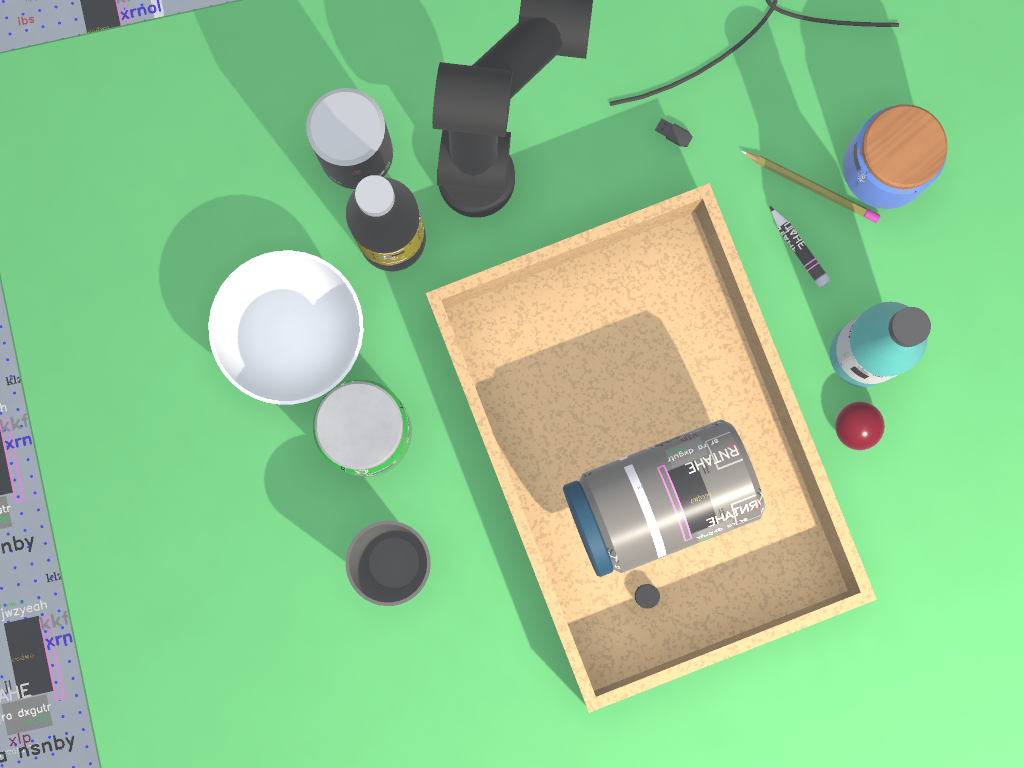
[INFO] the bottle @ (880, 344) depth (metres): 1.70
[INFO] the ball @ (859, 425) depth (metres): 1.82
[INFO] the USB stick @ (674, 133) depth (metres): 1.88
[INFO] the surface at (541, 516) depth (metres): 1.86
[INFO] the can @ (349, 136) depth (metres): 1.77
[INFO] the surface at (703, 76) depth (metres): 1.89
[INFO] range to the surface at (238, 686) (metres): 1.85
